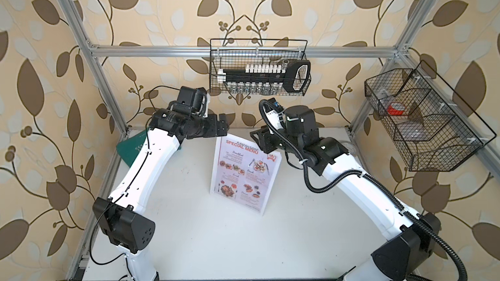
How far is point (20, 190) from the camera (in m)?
0.66
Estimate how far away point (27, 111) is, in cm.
67.4
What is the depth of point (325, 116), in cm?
118.2
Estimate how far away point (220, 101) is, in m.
1.14
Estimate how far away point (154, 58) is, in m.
0.97
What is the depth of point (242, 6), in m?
0.83
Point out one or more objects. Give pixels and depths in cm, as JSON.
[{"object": "red lidded container", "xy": [395, 109], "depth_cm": 82.2}, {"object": "aluminium frame crossbar", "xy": [92, 51], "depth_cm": 93.0}, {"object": "clear plastic container", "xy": [409, 131], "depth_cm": 73.9}, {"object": "black socket holder set", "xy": [292, 76], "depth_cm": 85.8}]
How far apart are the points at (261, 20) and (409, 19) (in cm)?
52.1
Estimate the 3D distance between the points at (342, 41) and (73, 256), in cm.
129.1
